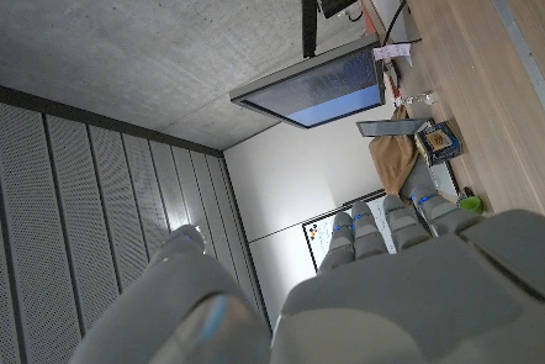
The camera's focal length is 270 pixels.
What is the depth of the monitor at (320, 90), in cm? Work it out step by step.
Physical span ~ 36.9 cm
Endpoints: (264, 113), (381, 67)
Span in the image = sqrt((381 - 264)**2 + (113 - 67)**2) = 126 px
Depth = focal length * physical span / span in the image = 270 * 36.9 / 126 = 79.1 cm
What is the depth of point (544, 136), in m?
0.278
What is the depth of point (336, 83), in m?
0.767
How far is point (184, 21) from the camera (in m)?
1.238
